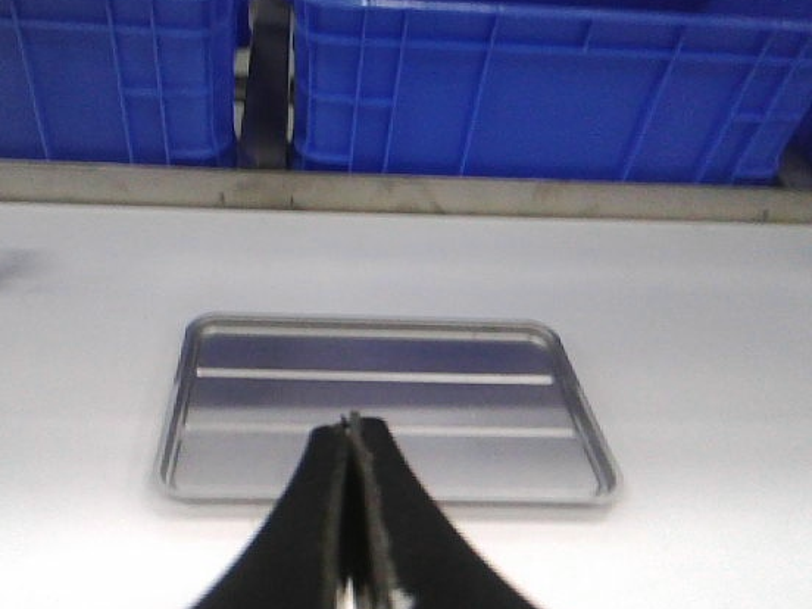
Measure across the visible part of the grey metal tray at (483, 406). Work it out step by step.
Actual size ≈ 23.9 cm
Opposite edges: (170, 408), (591, 413)
Size in the image = √((591 - 170)² + (413 - 408)²) = 421 px
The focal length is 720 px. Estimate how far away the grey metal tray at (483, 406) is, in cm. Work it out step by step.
Distance from the camera = focal length · actual size / size in the image = 720 · 23.9 / 421 = 40.9 cm
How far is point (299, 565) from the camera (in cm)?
7.5
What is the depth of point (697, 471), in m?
0.398
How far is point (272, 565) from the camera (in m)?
0.075
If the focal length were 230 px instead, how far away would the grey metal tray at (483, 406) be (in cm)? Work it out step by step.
Distance from the camera = focal length · actual size / size in the image = 230 · 23.9 / 421 = 13.1 cm
